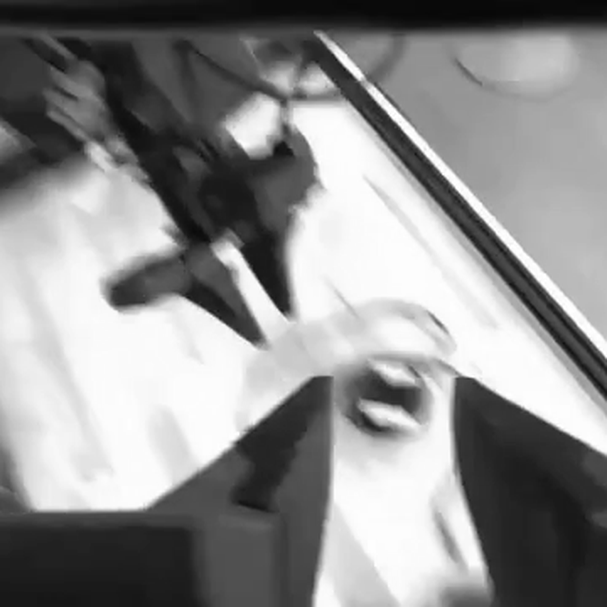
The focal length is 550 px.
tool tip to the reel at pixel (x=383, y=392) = 447 millimetres
